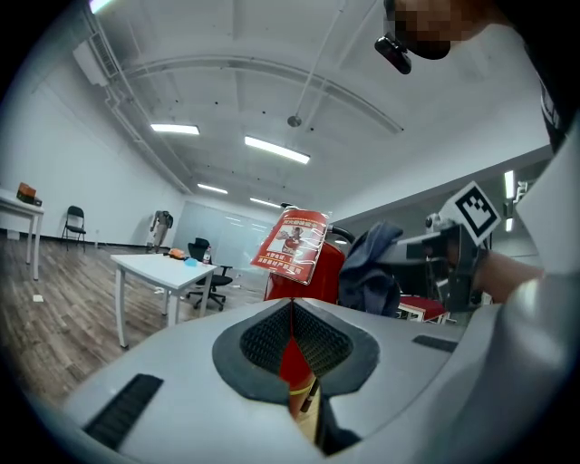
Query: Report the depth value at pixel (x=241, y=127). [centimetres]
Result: 273 cm
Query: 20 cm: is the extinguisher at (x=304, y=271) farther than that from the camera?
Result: nope
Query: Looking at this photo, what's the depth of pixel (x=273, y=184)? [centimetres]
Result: 535 cm
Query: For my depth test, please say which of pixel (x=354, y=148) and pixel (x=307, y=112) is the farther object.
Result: pixel (x=354, y=148)
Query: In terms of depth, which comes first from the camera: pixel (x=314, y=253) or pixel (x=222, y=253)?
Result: pixel (x=314, y=253)
